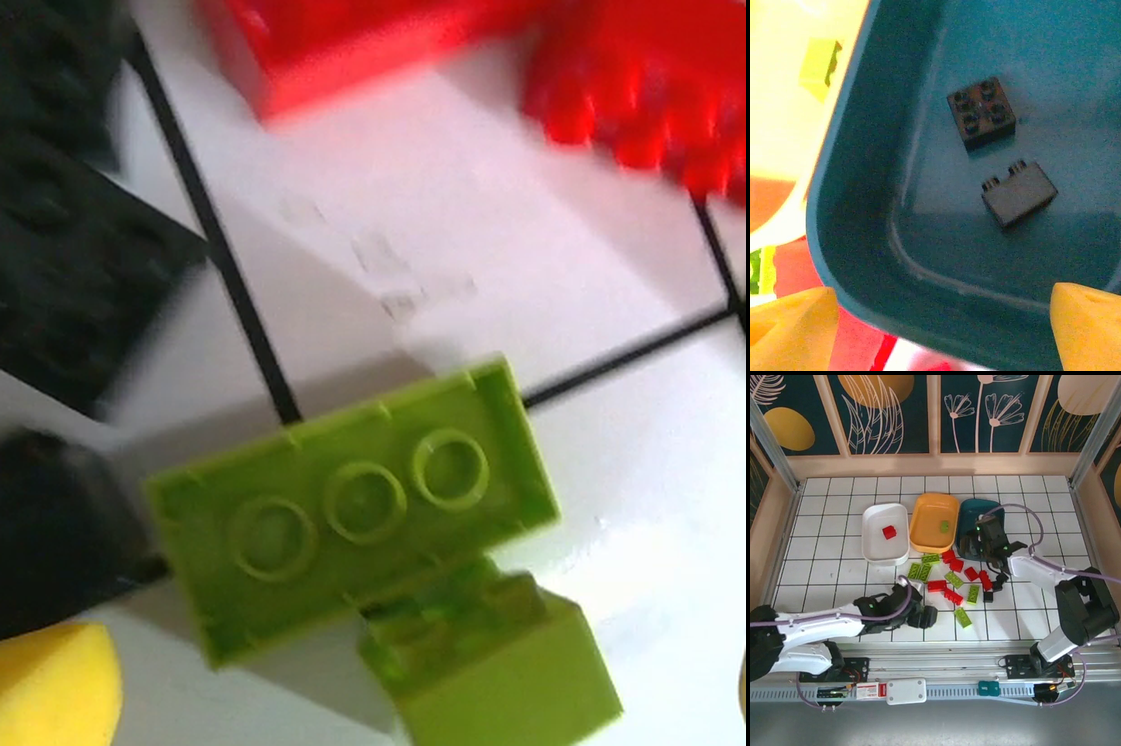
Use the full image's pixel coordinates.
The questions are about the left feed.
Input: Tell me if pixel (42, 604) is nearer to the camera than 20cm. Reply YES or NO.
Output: YES
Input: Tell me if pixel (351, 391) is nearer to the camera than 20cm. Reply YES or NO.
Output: YES
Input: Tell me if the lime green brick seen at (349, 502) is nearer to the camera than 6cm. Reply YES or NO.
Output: NO
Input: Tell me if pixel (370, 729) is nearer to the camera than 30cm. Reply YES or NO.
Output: YES
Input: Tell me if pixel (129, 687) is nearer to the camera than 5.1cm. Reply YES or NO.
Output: NO
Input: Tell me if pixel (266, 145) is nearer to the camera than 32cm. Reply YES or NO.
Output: YES
